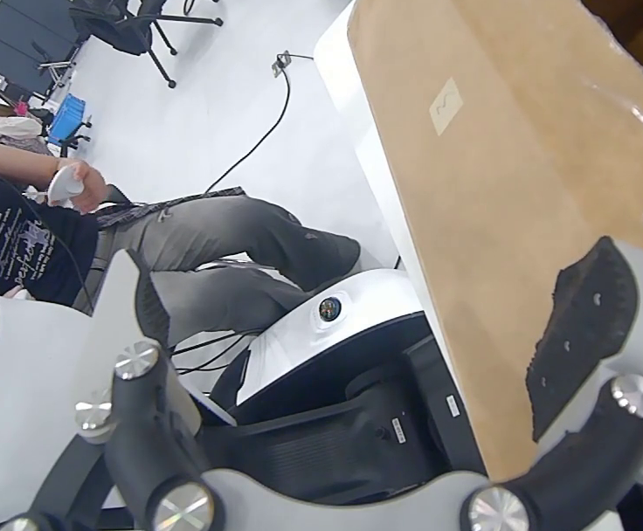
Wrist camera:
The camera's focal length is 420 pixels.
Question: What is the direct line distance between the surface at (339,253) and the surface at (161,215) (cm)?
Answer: 44.0

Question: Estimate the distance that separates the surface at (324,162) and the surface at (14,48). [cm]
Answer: 445.6

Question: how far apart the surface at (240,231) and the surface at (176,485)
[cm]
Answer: 91.3

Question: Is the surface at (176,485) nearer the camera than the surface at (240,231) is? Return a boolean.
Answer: True

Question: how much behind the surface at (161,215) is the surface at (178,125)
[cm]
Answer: 153.0

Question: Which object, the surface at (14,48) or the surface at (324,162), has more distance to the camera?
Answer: surface at (14,48)

